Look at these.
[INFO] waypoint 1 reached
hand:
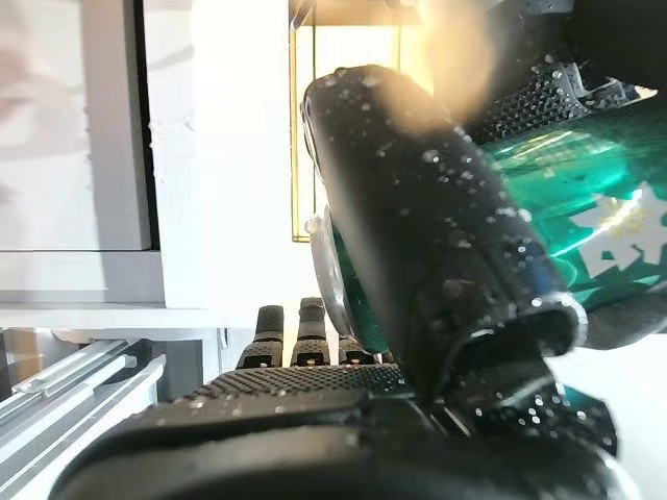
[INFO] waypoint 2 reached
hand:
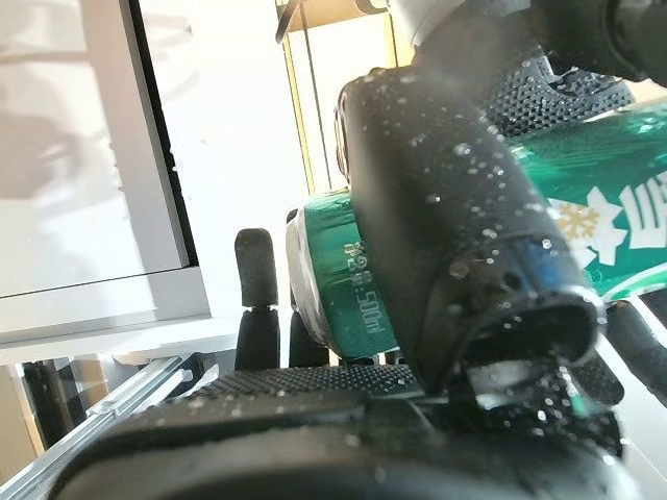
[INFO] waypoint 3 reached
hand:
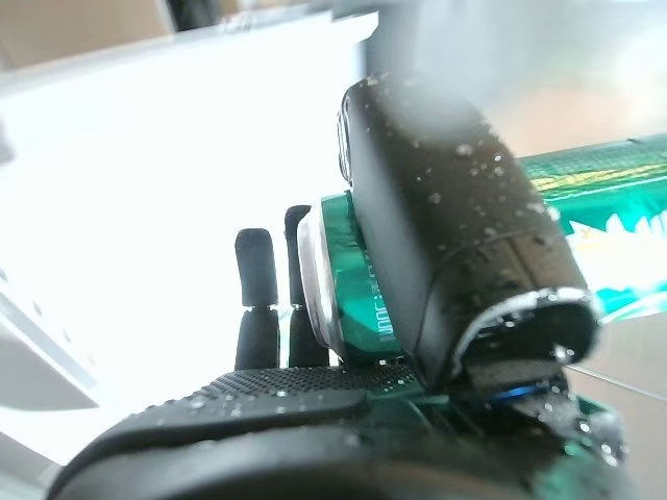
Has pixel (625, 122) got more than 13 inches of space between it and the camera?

no

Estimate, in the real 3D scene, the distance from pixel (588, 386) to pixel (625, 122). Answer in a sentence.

Between pixel (588, 386) and pixel (625, 122), the distance is 13.8 inches.

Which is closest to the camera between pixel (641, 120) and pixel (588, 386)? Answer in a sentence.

In the comparison between pixel (641, 120) and pixel (588, 386), the closer to the camera is pixel (641, 120).

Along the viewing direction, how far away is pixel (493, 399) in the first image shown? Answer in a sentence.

The camera depth at pixel (493, 399) in the first image shown is 1.8 inches.

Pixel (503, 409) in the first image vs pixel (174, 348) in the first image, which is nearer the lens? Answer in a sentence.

For pixel (503, 409) in the first image versus pixel (174, 348) in the first image, closer to the camera is pixel (503, 409) in the first image.

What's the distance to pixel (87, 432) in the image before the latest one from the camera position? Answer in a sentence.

Pixel (87, 432) in the image before the latest one has a depth from the camera of 12.1 inches.

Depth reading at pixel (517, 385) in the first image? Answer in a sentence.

Looking through the camera, pixel (517, 385) in the first image is about 1.8 inches away.

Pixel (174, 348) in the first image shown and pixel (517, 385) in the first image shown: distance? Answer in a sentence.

Between pixel (174, 348) in the first image shown and pixel (517, 385) in the first image shown, the distance is 16.6 inches.

